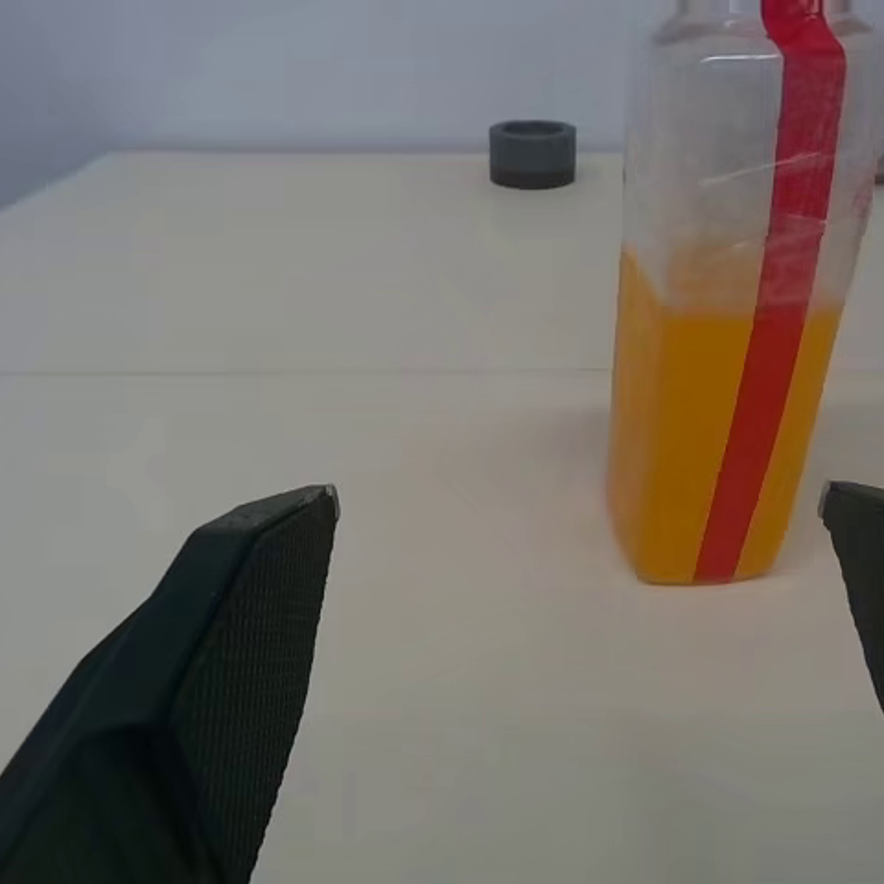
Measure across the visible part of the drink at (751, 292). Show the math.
Physical size: about 5.3 cm
Endpoints: (619, 265), (843, 311)
Size in the image = sqrt((843 - 619)^2 + (311 - 265)^2) = 229 px
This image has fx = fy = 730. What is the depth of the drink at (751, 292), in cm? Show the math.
Depth = focal length * physical size / size in the image = 730 * 5.3 / 229 = 16.9 cm
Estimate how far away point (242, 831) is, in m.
0.069
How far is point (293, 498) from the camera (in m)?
0.095
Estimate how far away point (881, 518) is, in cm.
8.9
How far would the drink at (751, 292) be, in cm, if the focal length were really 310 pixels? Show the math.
Depth = focal length * physical size / size in the image = 310 * 5.3 / 229 = 7.2 cm
